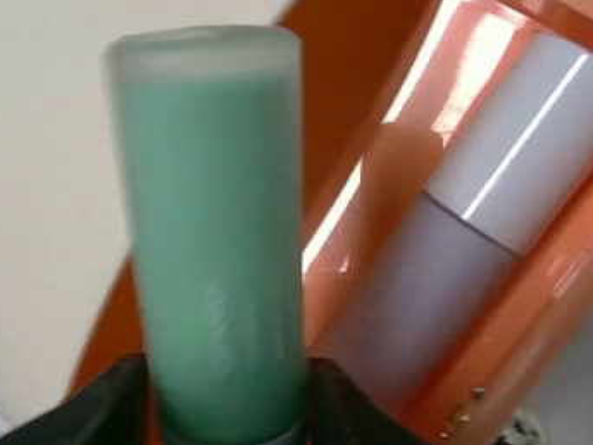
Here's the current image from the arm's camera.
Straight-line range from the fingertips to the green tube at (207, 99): 7 cm.
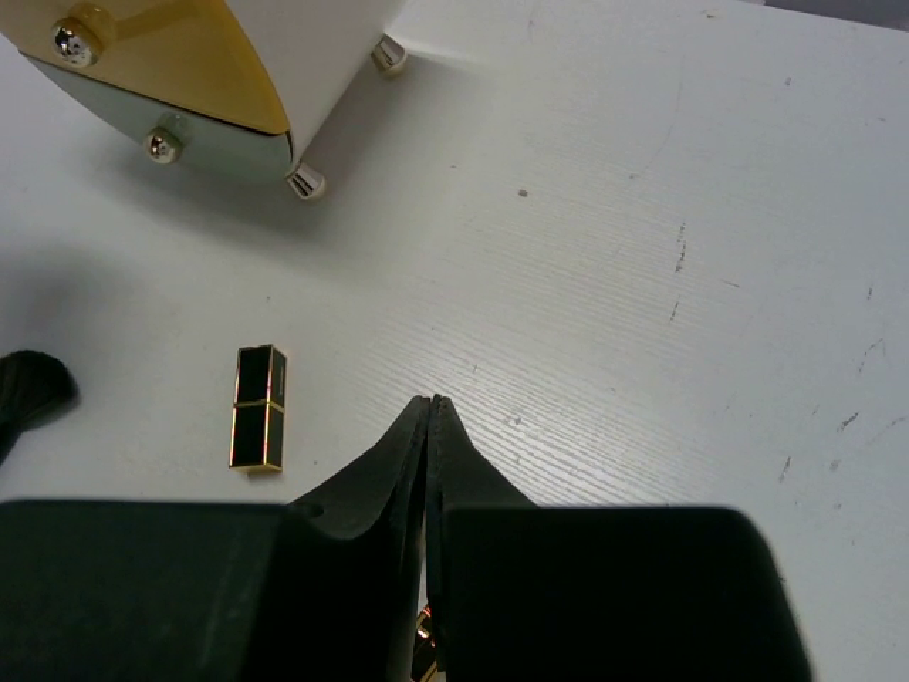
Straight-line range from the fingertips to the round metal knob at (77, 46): 30 cm.
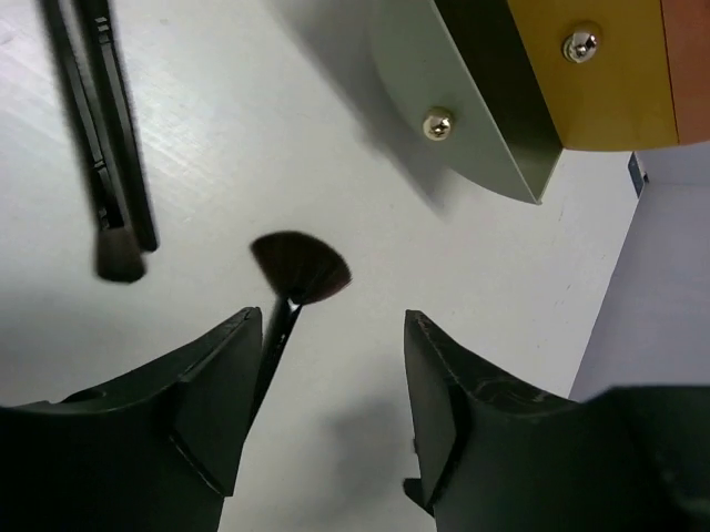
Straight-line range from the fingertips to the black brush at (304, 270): 17 cm.
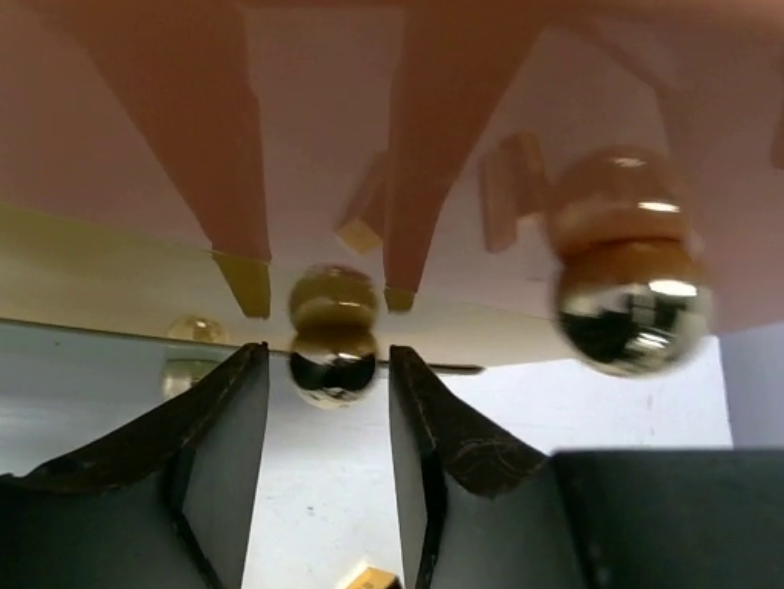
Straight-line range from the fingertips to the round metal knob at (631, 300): 8 cm.
